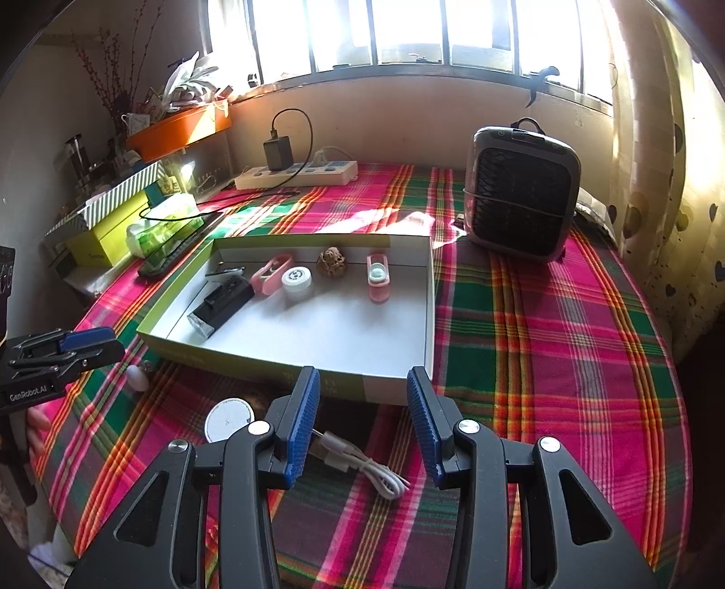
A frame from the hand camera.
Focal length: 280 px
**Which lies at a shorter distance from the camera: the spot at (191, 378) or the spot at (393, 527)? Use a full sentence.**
Depth-wise, of the spot at (191, 378) and the spot at (393, 527), the nearer is the spot at (393, 527).

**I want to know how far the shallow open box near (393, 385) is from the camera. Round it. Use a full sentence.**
The camera is separated from the shallow open box near (393, 385) by 15 cm.

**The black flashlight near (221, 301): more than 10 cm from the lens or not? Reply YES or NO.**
YES.

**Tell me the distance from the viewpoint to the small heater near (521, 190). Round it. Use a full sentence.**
The small heater near (521, 190) has a depth from the camera of 21 cm.

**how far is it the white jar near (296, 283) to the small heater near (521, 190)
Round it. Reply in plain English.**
Straight-line distance, the white jar near (296, 283) to the small heater near (521, 190): 22 cm.

